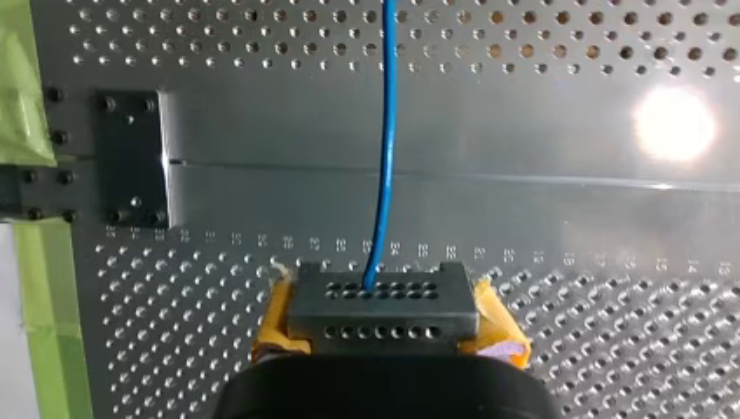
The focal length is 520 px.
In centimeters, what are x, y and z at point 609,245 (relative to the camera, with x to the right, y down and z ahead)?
(16.1, 1.4, 35.7)

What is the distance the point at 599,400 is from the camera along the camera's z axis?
0.385m

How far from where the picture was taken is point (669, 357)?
37.0 centimetres

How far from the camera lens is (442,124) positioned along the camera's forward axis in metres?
0.353

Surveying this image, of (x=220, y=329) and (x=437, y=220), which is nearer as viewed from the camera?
(x=437, y=220)

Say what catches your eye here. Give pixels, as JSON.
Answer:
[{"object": "thin blue cable", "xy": [384, 131]}]

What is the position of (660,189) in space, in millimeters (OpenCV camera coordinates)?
(188, -23, 344)

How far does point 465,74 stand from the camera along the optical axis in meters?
0.343

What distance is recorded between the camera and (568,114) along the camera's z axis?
340mm

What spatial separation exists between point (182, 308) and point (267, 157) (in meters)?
0.141

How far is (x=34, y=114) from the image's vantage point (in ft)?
1.274

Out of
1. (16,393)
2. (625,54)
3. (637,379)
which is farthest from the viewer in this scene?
(16,393)

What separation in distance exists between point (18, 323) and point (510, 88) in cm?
43.2

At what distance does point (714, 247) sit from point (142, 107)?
40.1 centimetres

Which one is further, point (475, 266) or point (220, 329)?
point (220, 329)

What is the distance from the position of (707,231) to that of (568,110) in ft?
0.400

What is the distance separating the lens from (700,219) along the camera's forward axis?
34.5 cm

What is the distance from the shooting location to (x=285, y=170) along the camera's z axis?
1.233ft
